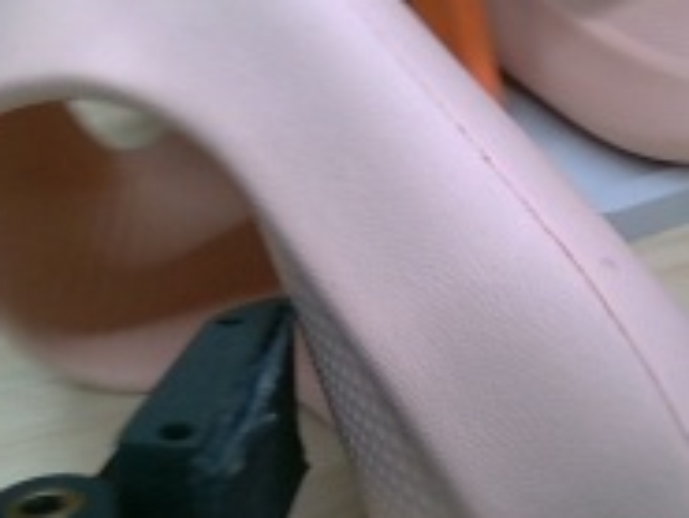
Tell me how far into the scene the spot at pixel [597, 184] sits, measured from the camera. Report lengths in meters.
0.206m
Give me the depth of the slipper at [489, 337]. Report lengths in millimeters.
70mm
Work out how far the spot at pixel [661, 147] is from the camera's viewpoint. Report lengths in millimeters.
199mm
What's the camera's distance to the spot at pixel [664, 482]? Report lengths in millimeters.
63mm
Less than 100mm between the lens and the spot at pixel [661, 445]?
Yes
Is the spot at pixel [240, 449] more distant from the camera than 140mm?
No
